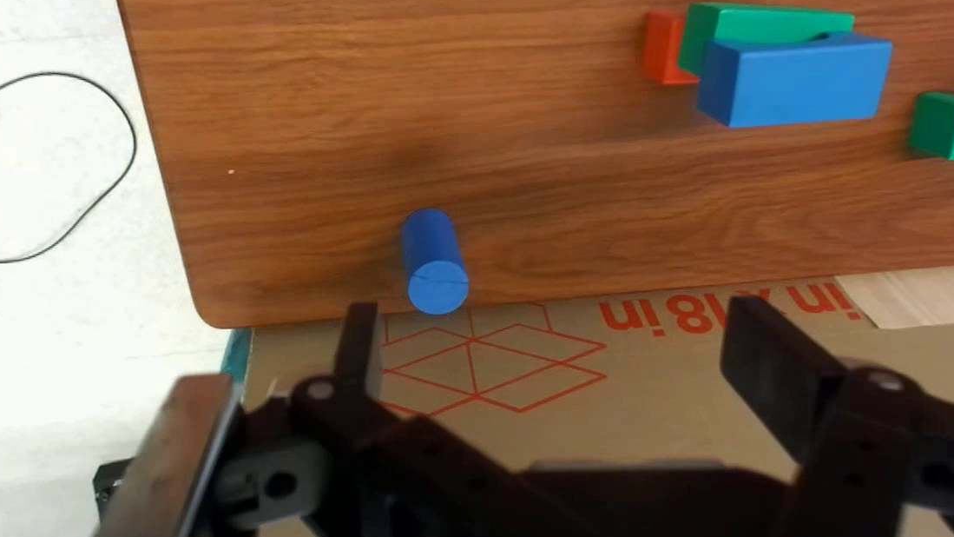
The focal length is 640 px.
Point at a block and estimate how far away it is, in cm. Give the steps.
Pixel: (807, 82)
Endpoints: (793, 44), (797, 122)
Apparent size = sqrt((797 - 793)^2 + (122 - 44)^2) = 78 px
True size: about 3.0 cm
Distance from the camera = focal length * true size / apparent size = 640 * 3.0 / 78 = 24.6 cm
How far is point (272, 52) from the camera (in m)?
0.299
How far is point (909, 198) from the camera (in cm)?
36.7
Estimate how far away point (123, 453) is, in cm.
131.5
